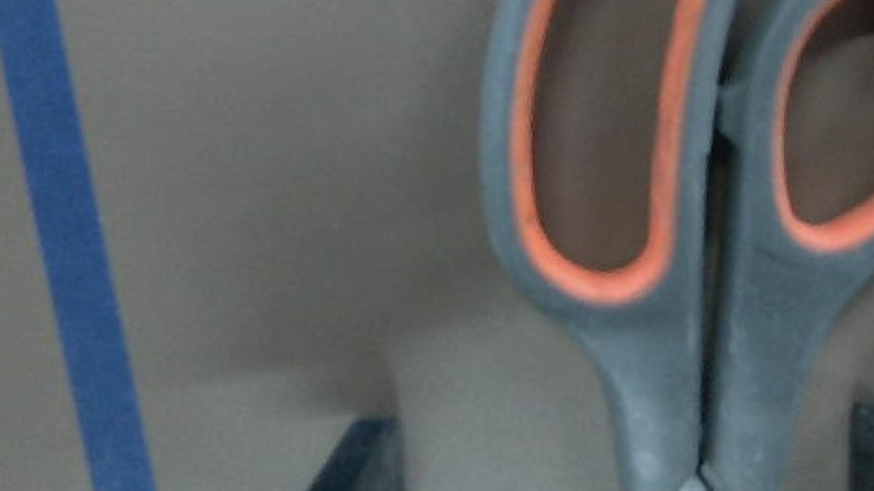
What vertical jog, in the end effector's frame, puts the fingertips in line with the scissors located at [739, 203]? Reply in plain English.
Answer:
You need 1.9 in up.
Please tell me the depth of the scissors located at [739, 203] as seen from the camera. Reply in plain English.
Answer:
The camera is 5.1 in from the scissors located at [739, 203].
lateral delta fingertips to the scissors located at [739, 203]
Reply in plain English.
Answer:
0.6 in to the right to line up with the scissors located at [739, 203].
